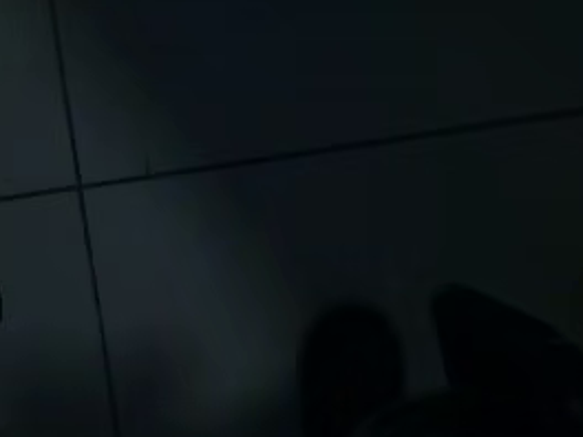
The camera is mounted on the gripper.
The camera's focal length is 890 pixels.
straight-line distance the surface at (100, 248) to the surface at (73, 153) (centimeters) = 7.1
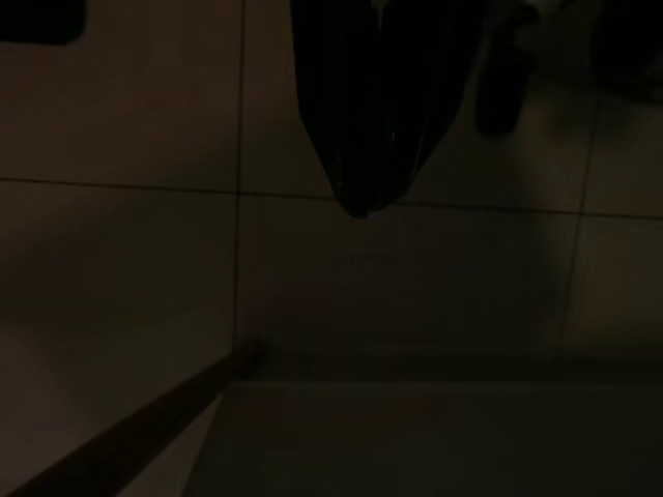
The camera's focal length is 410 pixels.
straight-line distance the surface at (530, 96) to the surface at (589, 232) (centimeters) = 25.4
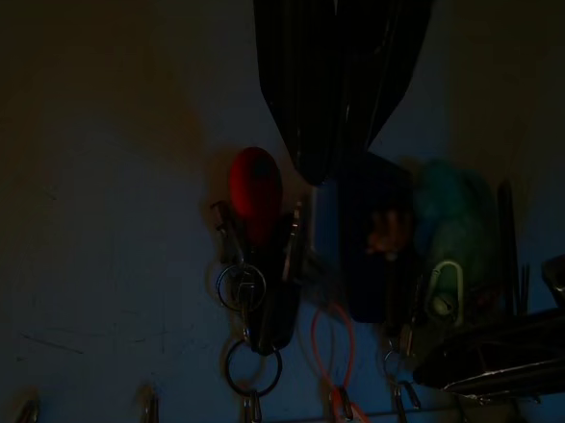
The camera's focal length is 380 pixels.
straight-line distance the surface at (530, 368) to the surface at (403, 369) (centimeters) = 6.9
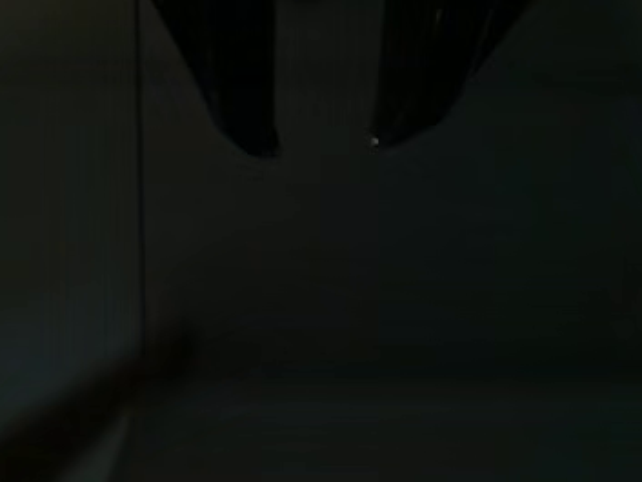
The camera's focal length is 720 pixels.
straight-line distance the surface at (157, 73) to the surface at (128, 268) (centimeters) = 18.4
